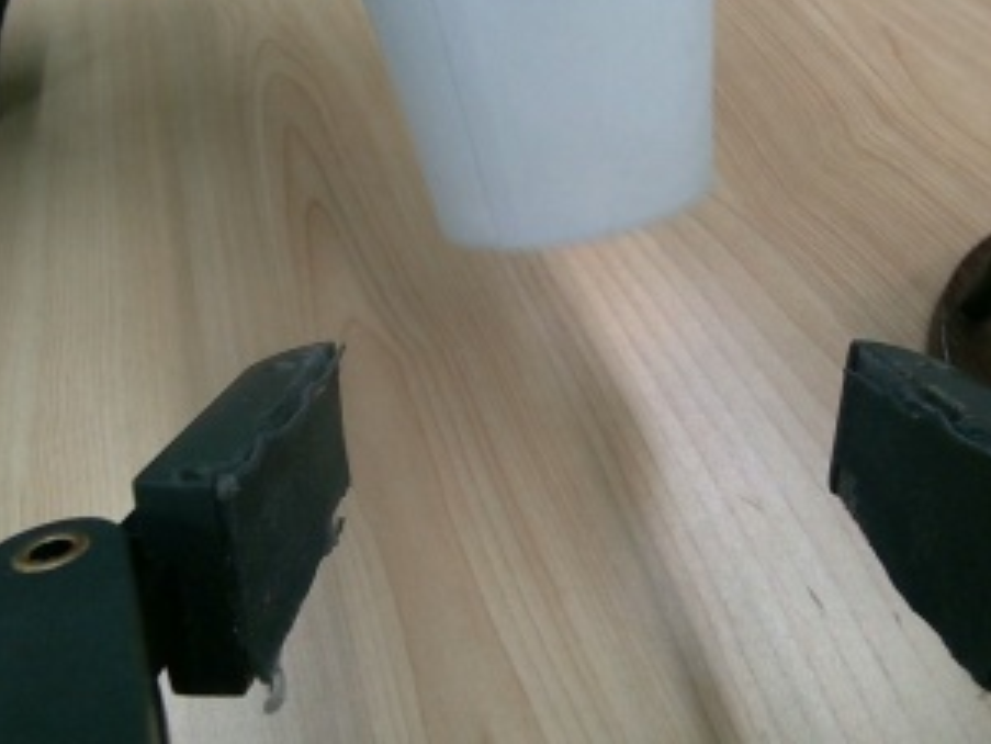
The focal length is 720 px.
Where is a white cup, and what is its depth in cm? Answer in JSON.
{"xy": [551, 44], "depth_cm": 10.9}
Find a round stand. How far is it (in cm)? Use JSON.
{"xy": [986, 347], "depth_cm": 17.9}
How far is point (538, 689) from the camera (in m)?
0.16
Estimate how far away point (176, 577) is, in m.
0.07
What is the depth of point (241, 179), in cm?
27.0
